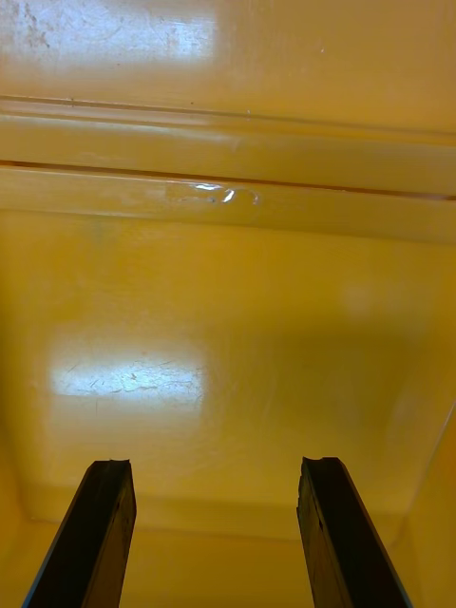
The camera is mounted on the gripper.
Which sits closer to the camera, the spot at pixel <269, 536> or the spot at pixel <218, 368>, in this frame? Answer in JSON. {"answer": "spot at pixel <218, 368>"}
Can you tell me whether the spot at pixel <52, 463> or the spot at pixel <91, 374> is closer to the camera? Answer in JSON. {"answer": "spot at pixel <91, 374>"}
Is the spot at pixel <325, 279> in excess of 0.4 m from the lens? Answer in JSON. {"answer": false}
